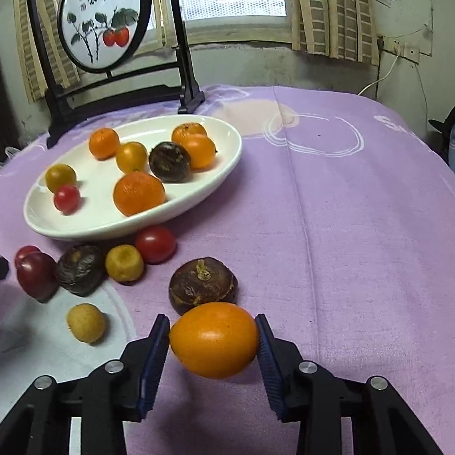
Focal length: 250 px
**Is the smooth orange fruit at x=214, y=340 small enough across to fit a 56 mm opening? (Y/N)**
Y.

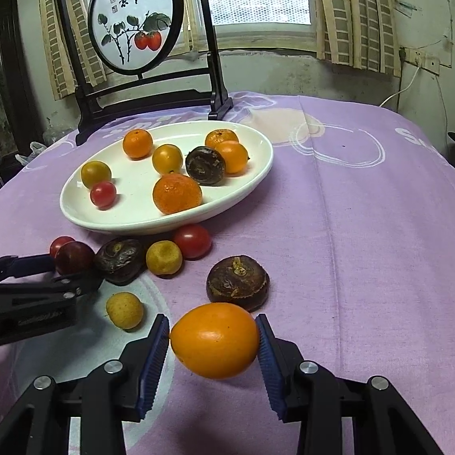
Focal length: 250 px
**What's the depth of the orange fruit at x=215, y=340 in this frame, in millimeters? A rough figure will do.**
97 mm.

